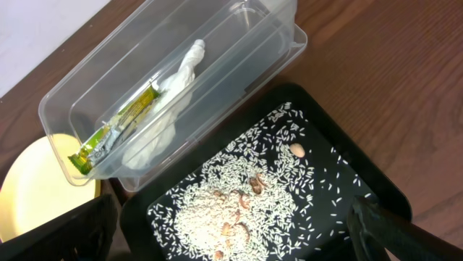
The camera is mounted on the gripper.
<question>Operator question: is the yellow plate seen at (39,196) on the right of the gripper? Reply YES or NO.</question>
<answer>NO</answer>
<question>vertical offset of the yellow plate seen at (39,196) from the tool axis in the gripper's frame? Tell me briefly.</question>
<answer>Shift 178 millimetres down.</answer>
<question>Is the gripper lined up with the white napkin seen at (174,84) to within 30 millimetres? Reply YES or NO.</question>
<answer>NO</answer>
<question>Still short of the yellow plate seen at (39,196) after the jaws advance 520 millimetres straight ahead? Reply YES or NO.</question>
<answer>NO</answer>
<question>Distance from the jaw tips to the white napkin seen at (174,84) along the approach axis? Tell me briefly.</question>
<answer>240 millimetres or so.</answer>
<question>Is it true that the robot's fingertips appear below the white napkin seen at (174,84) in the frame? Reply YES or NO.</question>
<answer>YES.</answer>
